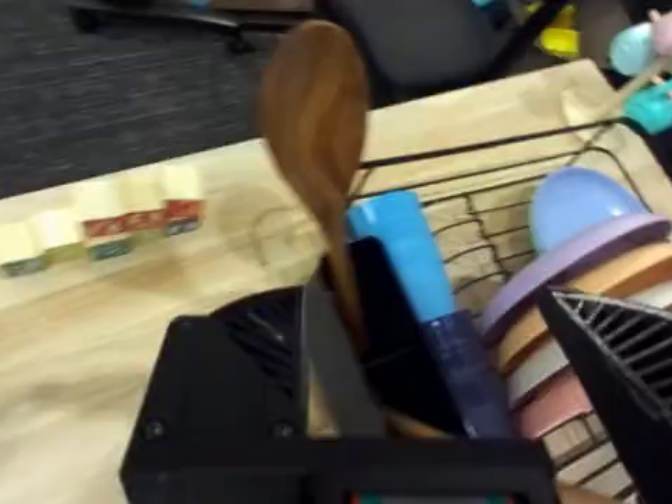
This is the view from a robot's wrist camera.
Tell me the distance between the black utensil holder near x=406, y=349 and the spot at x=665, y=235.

21.6 cm

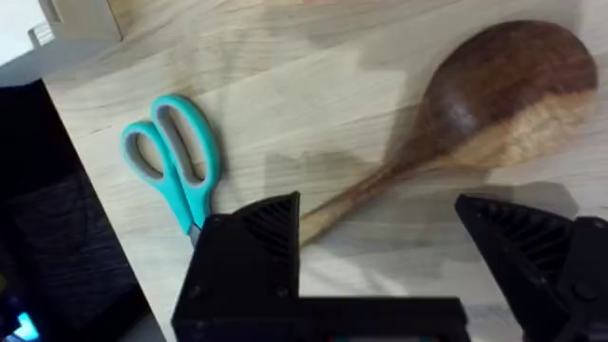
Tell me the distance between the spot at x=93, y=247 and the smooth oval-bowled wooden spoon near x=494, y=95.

187.8 cm

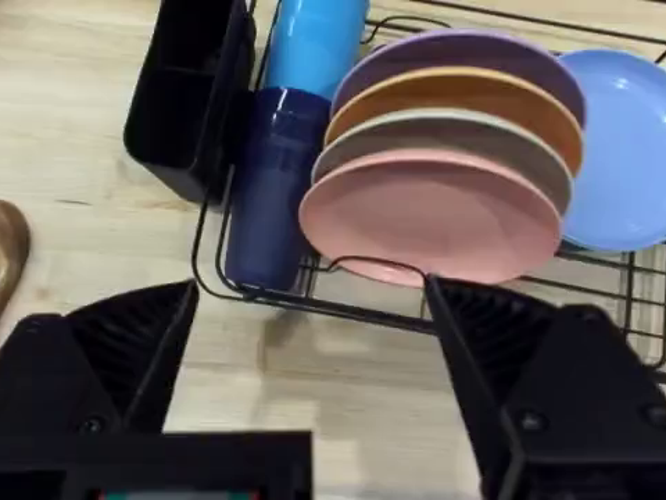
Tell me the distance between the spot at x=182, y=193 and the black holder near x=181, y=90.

8.0 cm

